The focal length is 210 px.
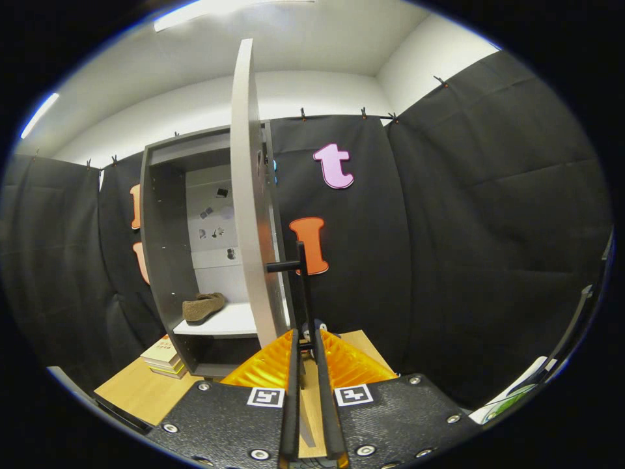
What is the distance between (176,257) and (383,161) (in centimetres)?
112.8

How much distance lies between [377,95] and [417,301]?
165.2cm

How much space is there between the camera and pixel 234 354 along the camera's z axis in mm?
600

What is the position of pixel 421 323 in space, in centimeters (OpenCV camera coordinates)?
(63.9, 57.6, 101.7)

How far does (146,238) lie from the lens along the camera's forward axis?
1.440 ft

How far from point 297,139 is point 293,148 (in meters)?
0.07

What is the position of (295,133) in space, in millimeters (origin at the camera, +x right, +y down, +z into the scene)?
(-84, -638, 1056)

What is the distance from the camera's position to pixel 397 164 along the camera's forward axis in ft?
3.67

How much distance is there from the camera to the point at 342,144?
1.08 metres

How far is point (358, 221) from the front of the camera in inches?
42.07

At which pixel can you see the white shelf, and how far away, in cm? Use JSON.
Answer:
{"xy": [224, 322], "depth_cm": 52.6}

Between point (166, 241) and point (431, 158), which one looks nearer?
point (166, 241)

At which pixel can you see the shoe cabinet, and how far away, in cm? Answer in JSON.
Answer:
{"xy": [159, 248], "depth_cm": 50.5}

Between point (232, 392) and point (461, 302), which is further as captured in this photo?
point (461, 302)

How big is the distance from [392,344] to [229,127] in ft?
4.69

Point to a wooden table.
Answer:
[139, 391]

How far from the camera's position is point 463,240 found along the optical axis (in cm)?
78.9

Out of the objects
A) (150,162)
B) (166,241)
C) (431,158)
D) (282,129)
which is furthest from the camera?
(282,129)

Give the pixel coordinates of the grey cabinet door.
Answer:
(251, 195)

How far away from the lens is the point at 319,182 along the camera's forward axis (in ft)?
3.46

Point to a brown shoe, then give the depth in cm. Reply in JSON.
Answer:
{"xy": [203, 306], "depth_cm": 53.7}

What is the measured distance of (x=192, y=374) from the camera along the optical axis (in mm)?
444

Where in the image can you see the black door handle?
[305, 285]
